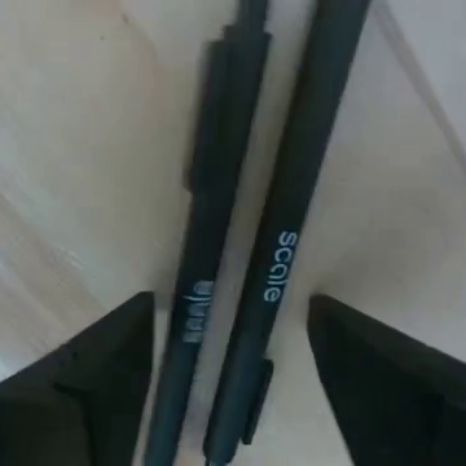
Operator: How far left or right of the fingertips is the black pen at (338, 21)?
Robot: 1.8 centimetres right
